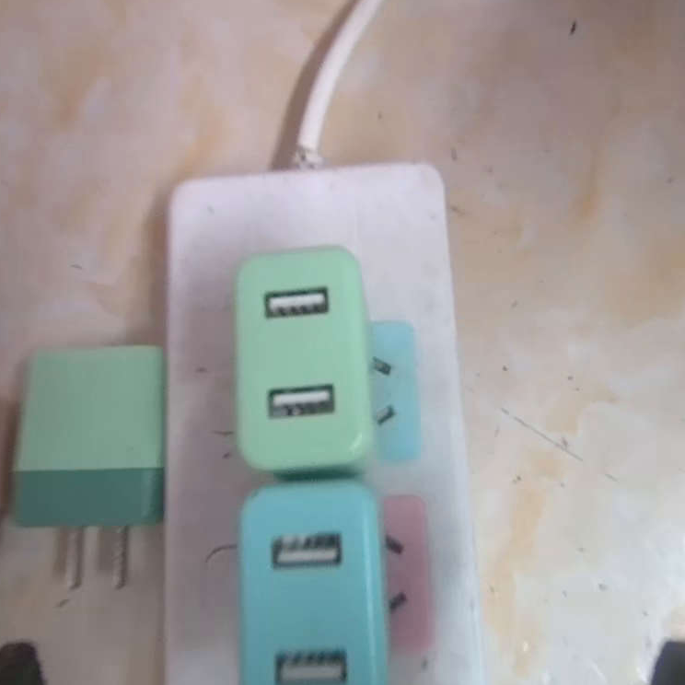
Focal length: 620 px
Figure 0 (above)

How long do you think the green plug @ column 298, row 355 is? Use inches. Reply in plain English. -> Physically, the green plug @ column 298, row 355 is about 1.6 inches in length.
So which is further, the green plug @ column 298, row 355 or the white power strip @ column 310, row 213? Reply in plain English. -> Out of the green plug @ column 298, row 355 and the white power strip @ column 310, row 213, the one further from the camera is the white power strip.
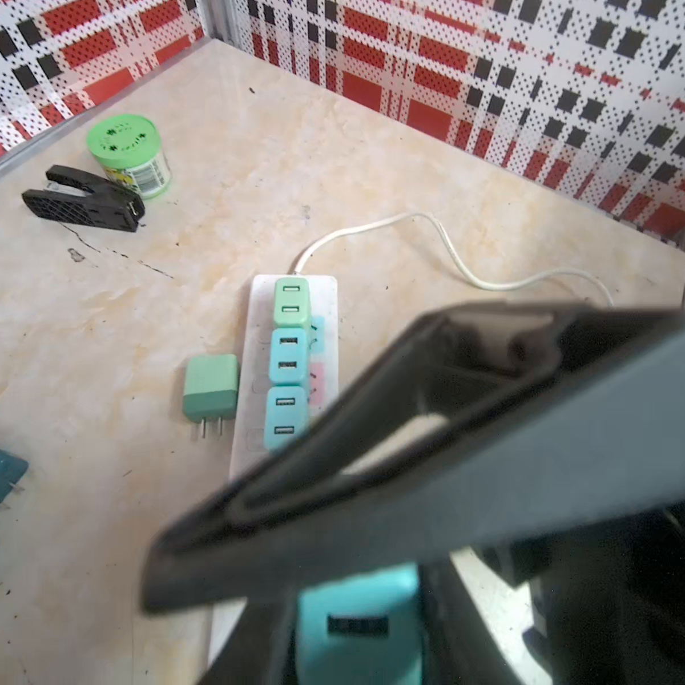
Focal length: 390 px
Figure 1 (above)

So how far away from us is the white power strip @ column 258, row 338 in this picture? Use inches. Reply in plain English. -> The distance between the lens and the white power strip @ column 258, row 338 is 12.7 inches.
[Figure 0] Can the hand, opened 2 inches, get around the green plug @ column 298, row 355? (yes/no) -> yes
